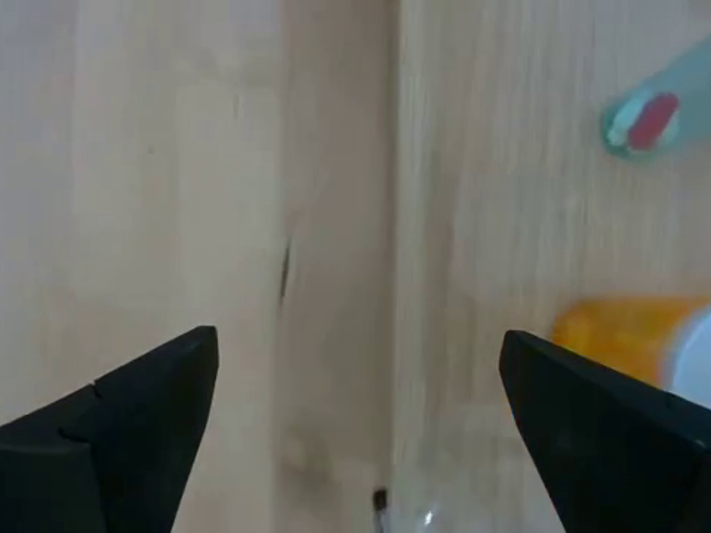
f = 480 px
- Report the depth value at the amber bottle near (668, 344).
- 10.6 cm
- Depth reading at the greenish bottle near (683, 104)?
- 13.3 cm
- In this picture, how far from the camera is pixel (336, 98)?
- 21.0 cm
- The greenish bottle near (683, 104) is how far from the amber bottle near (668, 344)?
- 6.8 cm
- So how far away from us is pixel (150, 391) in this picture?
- 7.2 cm
